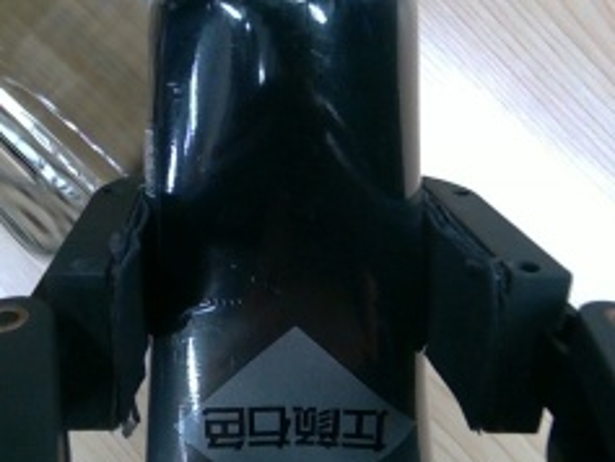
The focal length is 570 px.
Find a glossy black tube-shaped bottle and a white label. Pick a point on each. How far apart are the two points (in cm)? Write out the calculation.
Glossy black tube-shaped bottle: pixel (284, 310), depth: about 8.1 cm
White label: pixel (297, 426), depth: about 8.1 cm
Gap in the image plane: about 1.7 cm
Depth gap = 8.1 - 8.1 = 0.0 cm
Distance = sqrt(gap in the image plane^2 + depth gap^2) = sqrt(1.7^2 + 0.0^2) = 1.7 cm
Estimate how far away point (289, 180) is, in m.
0.08
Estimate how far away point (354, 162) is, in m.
0.08
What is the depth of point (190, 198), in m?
0.08
